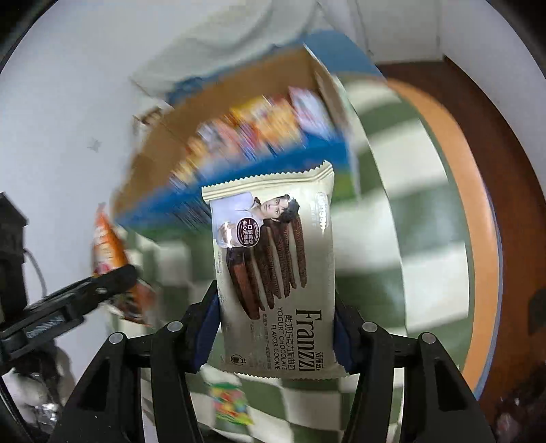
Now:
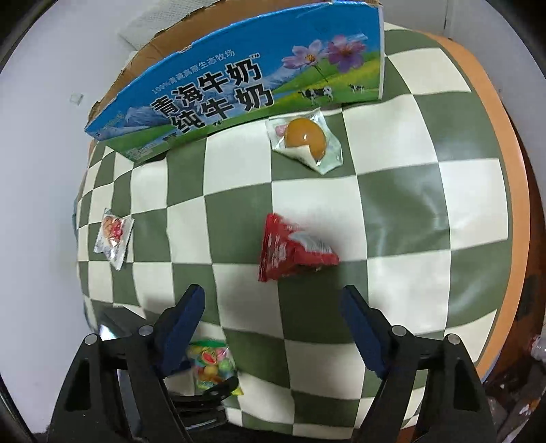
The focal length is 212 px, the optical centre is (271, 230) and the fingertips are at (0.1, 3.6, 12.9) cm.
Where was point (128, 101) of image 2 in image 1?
[146, 209]
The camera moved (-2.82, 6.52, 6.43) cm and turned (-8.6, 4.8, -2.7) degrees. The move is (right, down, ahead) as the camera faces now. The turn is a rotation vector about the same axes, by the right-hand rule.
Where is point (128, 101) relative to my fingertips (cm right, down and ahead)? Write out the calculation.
In image 1: (146, 209)
Lens distortion: too large to triangulate
Estimated depth ~ 14.9 cm
Right of the camera ~ -14.8 cm
Down from the camera ~ -13.3 cm
From the fingertips = (right, down, depth) - fingertips = (-14.8, -13.3, 14.9) - (0.1, 3.6, 12.9) = (-14.9, -16.9, 2.0) cm
Would the fingertips close on that exact spot? no
